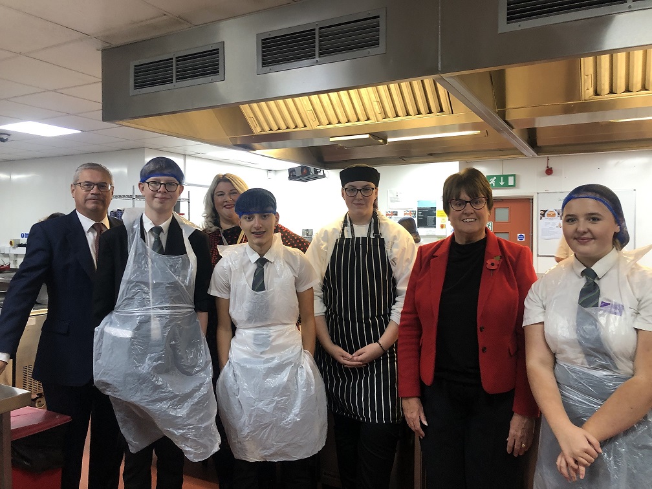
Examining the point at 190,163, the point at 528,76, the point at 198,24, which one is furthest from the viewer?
the point at 190,163

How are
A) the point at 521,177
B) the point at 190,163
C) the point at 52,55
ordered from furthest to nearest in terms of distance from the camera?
1. the point at 190,163
2. the point at 521,177
3. the point at 52,55

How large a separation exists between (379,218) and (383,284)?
0.98 feet

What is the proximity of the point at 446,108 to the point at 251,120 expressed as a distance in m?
0.95

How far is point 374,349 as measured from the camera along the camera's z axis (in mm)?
1999

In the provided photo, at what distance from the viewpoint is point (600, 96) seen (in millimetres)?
1851

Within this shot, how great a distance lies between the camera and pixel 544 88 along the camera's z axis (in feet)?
6.18

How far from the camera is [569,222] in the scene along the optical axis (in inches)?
55.7

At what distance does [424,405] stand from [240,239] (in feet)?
3.95

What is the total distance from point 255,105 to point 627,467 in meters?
2.05

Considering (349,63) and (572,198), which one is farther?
(349,63)

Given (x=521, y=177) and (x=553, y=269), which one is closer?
(x=553, y=269)

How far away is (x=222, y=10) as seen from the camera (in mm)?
2219

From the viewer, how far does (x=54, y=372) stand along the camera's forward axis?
203cm

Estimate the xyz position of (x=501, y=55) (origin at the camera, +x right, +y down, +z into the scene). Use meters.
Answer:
(0.56, -0.60, 1.57)

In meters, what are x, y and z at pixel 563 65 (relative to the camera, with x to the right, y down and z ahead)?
(0.86, -0.65, 1.79)

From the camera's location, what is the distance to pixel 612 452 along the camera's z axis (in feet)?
4.30

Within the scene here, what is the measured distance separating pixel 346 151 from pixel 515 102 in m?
0.96

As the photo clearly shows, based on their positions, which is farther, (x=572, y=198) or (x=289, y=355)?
(x=289, y=355)

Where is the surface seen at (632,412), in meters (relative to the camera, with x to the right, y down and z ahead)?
(0.79, 0.43, 1.27)

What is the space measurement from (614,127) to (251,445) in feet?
6.58

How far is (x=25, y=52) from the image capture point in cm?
285

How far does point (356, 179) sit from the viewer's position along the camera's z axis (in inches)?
81.0
